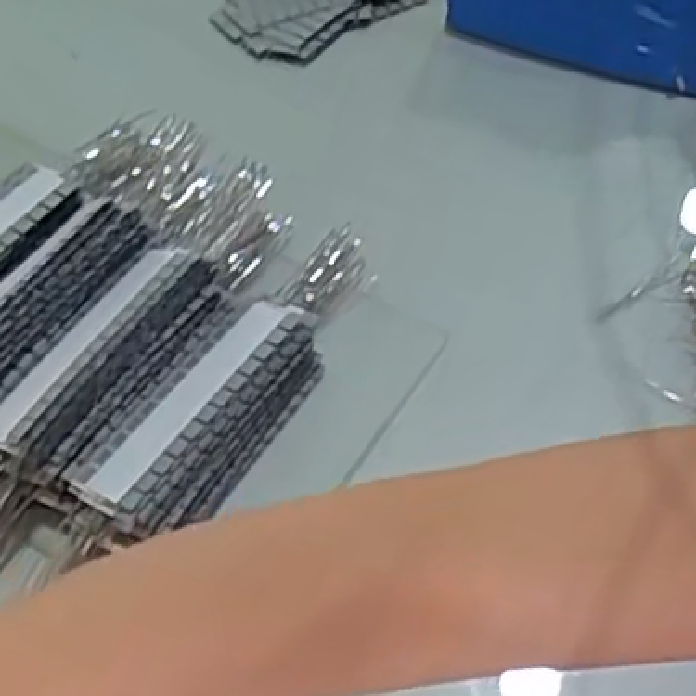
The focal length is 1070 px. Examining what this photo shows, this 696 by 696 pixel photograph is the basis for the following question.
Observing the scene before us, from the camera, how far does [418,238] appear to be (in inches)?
28.05

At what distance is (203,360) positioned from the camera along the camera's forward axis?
543 mm

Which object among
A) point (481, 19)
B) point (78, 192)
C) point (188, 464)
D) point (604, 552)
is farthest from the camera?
point (481, 19)

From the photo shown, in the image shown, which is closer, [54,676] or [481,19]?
[54,676]

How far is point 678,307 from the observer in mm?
577

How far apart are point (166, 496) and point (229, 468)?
39 millimetres

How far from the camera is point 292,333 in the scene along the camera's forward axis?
1.800ft

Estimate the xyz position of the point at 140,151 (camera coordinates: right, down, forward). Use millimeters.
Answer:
(-124, -118, 645)

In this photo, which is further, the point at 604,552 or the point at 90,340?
the point at 90,340

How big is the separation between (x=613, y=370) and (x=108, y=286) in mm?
270

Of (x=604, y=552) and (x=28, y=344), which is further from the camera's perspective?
(x=28, y=344)

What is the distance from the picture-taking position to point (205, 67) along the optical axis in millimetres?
732

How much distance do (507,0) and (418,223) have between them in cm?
16.2

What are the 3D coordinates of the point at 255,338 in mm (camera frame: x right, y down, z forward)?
(-47, -5, 546)

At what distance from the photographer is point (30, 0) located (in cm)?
82.5

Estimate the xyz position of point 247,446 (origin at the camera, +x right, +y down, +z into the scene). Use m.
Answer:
(-0.049, 0.048, 0.538)

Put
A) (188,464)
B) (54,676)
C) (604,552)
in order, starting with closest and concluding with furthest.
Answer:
(604,552) → (54,676) → (188,464)

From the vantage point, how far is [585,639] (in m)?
0.30

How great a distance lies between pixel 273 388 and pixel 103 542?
0.11 metres

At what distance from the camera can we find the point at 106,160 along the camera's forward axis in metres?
0.66

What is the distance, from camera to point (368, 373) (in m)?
0.59

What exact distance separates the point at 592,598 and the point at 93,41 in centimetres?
65.3

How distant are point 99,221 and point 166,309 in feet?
0.21
